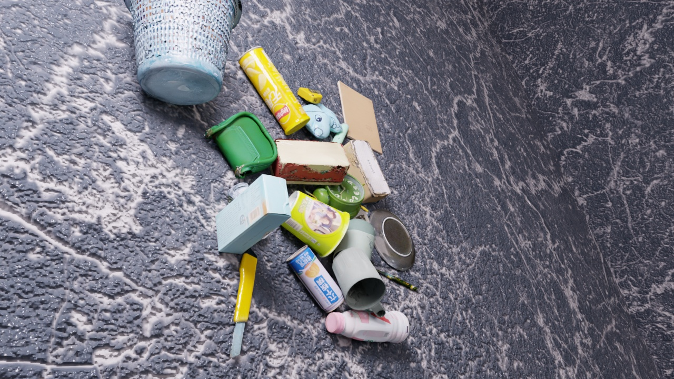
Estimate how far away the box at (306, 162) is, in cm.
107.4
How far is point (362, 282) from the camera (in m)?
0.950
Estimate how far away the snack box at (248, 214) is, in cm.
85.4
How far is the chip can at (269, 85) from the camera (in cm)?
116.2
